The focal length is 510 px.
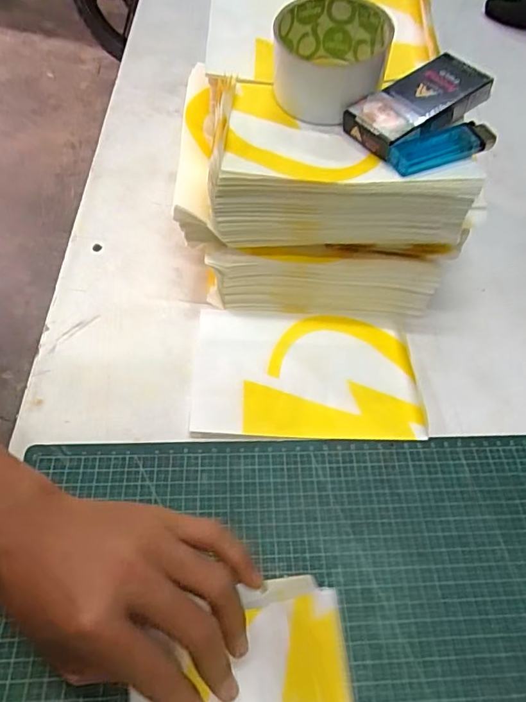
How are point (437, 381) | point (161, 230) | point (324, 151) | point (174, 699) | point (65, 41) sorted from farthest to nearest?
1. point (65, 41)
2. point (161, 230)
3. point (437, 381)
4. point (324, 151)
5. point (174, 699)

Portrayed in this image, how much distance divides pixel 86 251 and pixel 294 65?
24.2cm

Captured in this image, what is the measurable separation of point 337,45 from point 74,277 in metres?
0.291

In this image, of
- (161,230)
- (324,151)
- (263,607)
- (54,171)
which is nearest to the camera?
(263,607)

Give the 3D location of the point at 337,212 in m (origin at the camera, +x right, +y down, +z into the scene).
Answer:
(0.052, -0.097, 0.356)

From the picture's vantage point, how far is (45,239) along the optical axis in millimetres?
1374

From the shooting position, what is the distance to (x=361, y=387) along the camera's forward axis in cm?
40.2

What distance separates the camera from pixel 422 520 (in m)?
0.343

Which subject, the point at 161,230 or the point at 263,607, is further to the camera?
the point at 161,230

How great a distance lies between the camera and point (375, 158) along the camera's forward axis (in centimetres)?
35.3

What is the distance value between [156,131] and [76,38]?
1.921m

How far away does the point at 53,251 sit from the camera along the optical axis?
134.9cm

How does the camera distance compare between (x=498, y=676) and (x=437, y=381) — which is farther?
(x=437, y=381)

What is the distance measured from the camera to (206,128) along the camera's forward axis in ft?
1.410

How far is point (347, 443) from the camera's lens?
370 mm

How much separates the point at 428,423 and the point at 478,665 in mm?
156

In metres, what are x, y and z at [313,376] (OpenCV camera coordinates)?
(0.040, 0.021, 0.402)

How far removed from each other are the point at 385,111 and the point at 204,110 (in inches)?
6.63

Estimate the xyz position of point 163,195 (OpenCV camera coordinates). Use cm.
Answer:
(-10.1, -15.7, 51.3)

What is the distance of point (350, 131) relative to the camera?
0.363 m

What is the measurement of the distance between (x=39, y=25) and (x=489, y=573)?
8.658 feet

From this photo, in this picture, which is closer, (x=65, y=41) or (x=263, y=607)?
(x=263, y=607)

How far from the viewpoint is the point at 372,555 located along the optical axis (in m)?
0.327
